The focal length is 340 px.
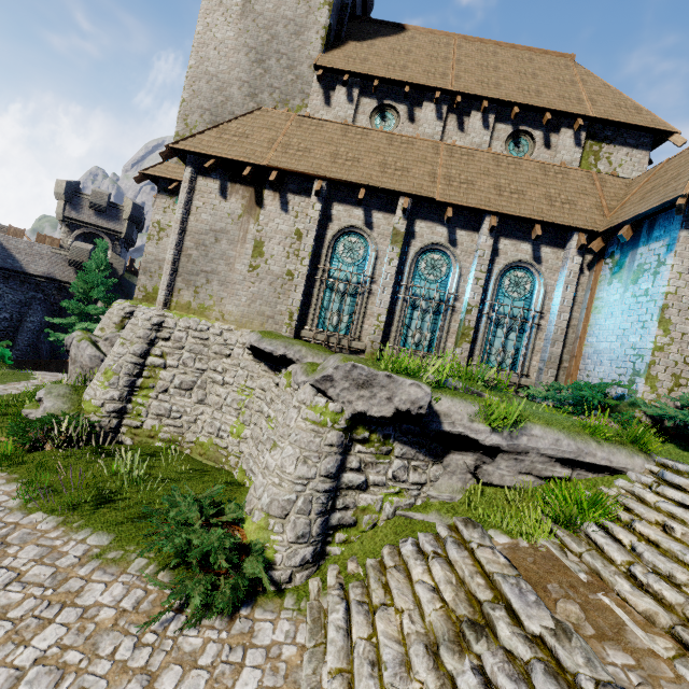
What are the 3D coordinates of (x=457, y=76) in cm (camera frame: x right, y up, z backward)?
(502, 1193, -1536)

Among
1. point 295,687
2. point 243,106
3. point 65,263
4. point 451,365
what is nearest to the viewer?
point 295,687

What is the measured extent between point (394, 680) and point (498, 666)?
1242mm

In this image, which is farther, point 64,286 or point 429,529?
point 64,286

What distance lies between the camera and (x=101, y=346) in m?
13.6

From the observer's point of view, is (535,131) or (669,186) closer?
(669,186)

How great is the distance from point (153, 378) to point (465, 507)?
1037 centimetres

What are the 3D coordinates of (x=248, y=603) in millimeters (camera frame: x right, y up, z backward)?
(-1620, -4354, -5793)

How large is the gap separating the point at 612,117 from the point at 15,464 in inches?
931

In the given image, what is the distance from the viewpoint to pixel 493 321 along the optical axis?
11.9 meters

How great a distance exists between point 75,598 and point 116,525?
1733 mm

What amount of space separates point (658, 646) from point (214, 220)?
14.4 meters

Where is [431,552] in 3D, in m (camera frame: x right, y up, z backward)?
(1.53, -3.67, -6.07)

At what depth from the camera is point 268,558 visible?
6.27 metres

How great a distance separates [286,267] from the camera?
489 inches

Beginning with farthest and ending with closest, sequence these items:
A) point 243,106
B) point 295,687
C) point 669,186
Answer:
point 243,106 → point 669,186 → point 295,687

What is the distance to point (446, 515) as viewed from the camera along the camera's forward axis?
7234 mm

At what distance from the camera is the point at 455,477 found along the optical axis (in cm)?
778

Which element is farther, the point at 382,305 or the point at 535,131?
the point at 535,131

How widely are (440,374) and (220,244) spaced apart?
29.7 feet

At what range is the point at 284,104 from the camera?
15438 mm

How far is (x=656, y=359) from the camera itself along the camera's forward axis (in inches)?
356

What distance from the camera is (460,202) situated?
11633 millimetres
